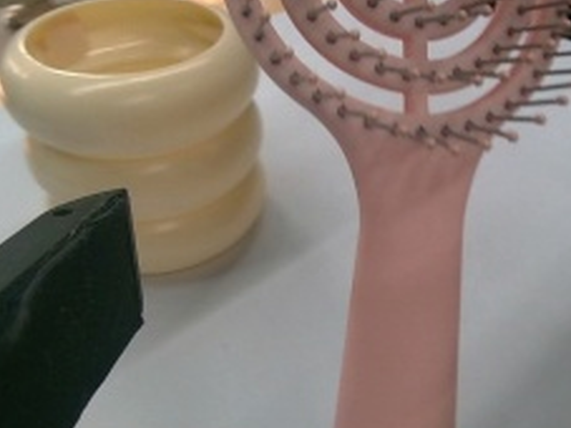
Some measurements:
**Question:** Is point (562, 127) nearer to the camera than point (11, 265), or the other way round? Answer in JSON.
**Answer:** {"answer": "point (11, 265)"}

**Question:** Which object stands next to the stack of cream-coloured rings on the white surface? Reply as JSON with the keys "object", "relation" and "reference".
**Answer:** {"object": "pink hairbrush", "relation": "next to", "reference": "stack of cream-coloured rings"}

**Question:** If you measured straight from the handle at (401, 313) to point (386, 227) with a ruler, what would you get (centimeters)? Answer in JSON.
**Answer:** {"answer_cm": 1.9}

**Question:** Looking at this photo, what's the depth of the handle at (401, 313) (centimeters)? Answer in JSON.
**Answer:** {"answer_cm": 11.5}

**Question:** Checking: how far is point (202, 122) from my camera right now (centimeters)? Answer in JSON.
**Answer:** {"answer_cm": 21.4}

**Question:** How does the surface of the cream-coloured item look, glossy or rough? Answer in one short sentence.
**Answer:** Its surface looks smooth and glossy.

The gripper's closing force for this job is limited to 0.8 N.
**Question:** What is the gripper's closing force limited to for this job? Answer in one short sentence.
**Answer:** The closing force is limited to 0.8 N.

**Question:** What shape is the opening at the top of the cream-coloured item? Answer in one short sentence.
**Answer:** The opening is round.

